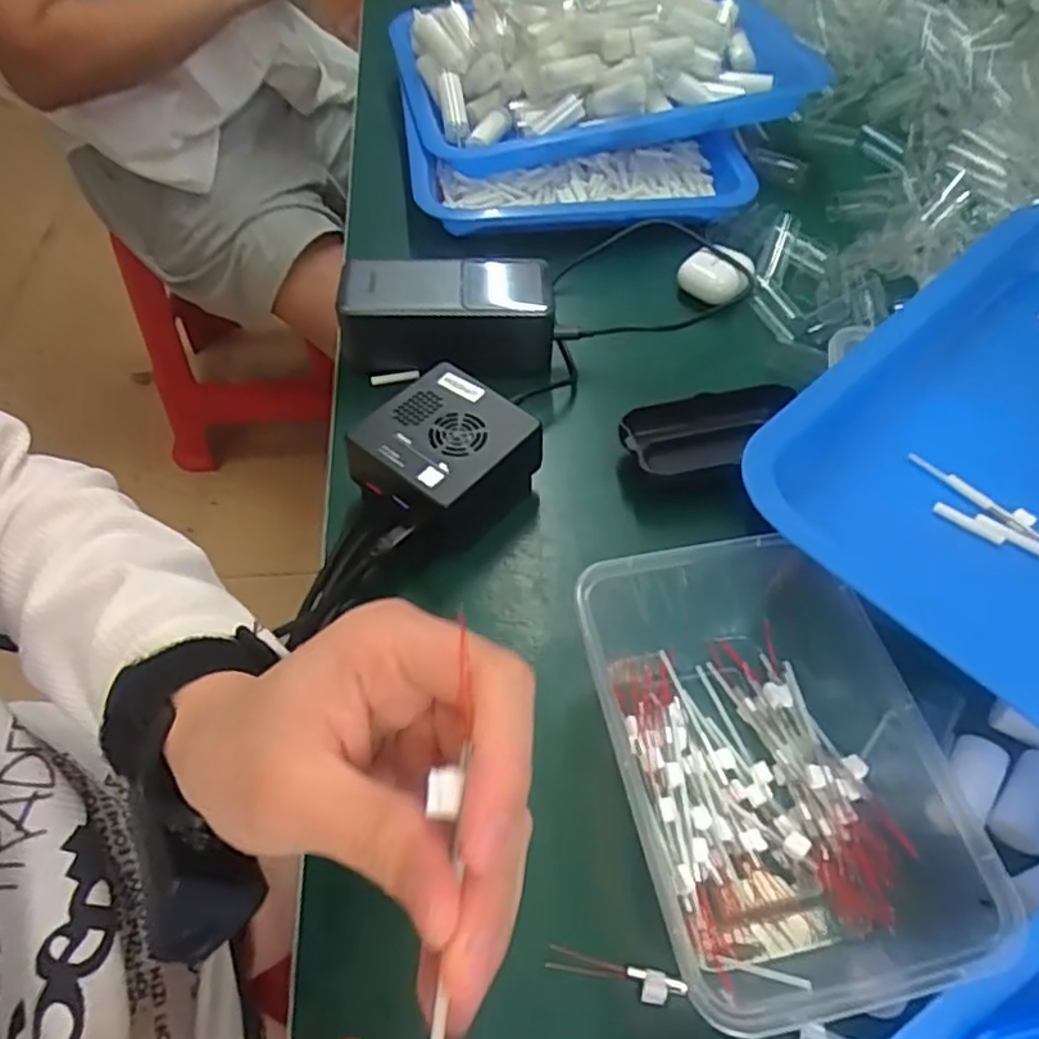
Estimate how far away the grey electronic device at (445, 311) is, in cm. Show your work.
Opposite edges: (337, 315), (554, 315)
Physical size ≈ 13.6 cm
Size in pixels = 554 − 337 = 217 px
Focal length ≈ 730 px
Distance from the camera = focal length × physical size ÷ size in pixels = 730 × 13.6 ÷ 217 = 45.8 cm
